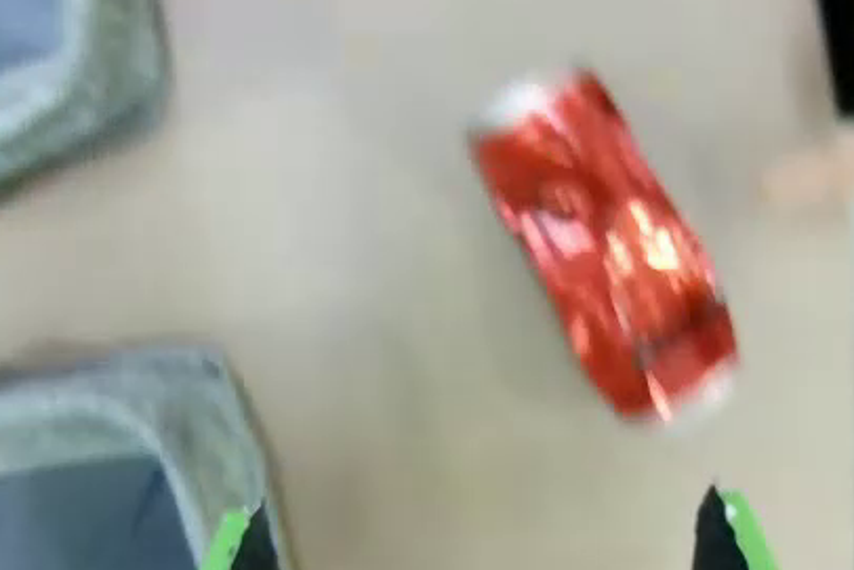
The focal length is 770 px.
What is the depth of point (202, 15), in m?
0.27
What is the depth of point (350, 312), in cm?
29.4
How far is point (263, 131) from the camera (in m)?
0.28
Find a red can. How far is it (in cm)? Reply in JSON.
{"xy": [625, 270], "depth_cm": 25.8}
